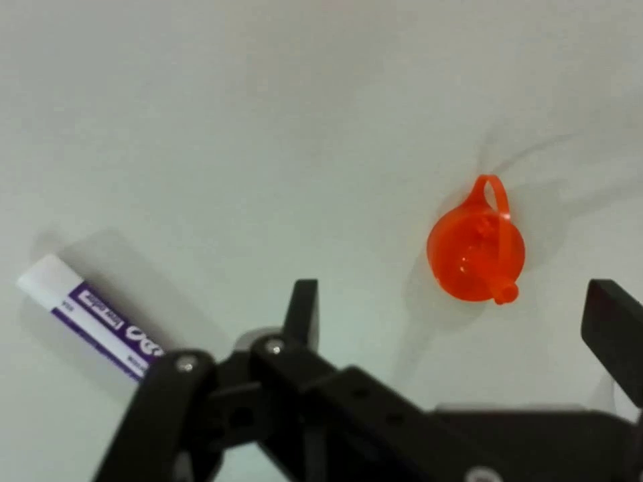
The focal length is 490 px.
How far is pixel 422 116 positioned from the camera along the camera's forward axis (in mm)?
198

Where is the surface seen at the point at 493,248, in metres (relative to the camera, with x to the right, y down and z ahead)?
(0.067, 0.003, 0.187)

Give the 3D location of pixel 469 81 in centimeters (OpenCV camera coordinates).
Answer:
(5.9, -6.4, 19.4)

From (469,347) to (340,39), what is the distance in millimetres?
150

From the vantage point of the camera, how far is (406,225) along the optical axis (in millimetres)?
213

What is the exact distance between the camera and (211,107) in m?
0.200

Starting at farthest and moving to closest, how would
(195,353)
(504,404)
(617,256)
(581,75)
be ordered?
(504,404)
(617,256)
(581,75)
(195,353)

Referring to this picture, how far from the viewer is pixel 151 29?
0.193m

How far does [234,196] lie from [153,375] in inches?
4.54

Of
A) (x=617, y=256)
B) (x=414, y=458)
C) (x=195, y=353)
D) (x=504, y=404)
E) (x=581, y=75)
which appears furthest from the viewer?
(x=504, y=404)

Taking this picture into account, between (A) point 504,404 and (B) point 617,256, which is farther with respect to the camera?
(A) point 504,404

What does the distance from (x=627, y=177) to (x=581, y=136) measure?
0.029m

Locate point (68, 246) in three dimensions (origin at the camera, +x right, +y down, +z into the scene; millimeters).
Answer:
(-108, 2, 221)

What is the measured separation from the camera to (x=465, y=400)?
0.240 meters

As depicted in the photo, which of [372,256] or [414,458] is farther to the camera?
[372,256]

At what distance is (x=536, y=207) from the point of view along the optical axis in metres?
0.208

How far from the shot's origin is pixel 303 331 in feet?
0.414

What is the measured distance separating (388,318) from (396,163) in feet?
0.238

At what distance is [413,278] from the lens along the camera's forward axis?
220 mm

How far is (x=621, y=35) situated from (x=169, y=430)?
0.210 meters

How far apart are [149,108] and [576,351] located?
221mm

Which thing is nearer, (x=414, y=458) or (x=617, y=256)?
(x=414, y=458)

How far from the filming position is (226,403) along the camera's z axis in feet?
0.368
